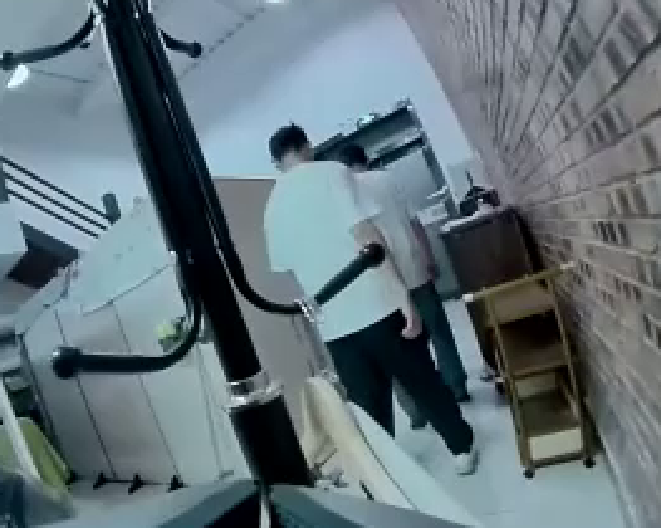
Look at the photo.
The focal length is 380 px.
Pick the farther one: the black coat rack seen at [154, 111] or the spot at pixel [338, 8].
the spot at pixel [338, 8]
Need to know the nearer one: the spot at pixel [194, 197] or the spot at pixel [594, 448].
the spot at pixel [194, 197]
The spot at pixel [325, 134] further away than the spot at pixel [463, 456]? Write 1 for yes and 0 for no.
1
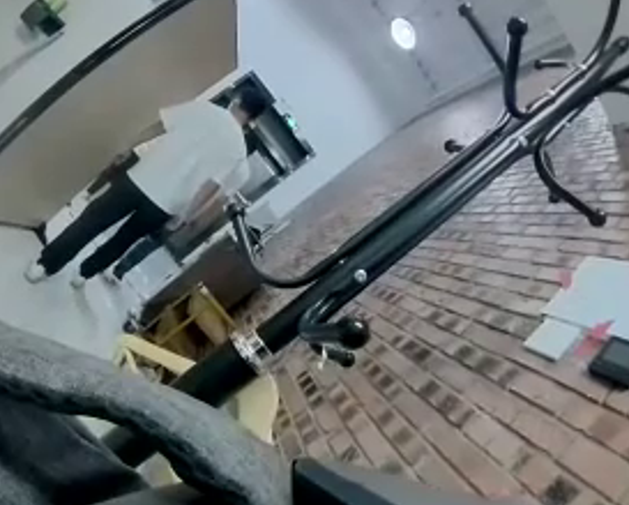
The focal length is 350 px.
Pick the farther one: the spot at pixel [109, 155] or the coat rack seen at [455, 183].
the spot at pixel [109, 155]
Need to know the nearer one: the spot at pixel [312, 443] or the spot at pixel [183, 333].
the spot at pixel [312, 443]
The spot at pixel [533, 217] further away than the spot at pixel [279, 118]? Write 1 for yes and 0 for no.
0
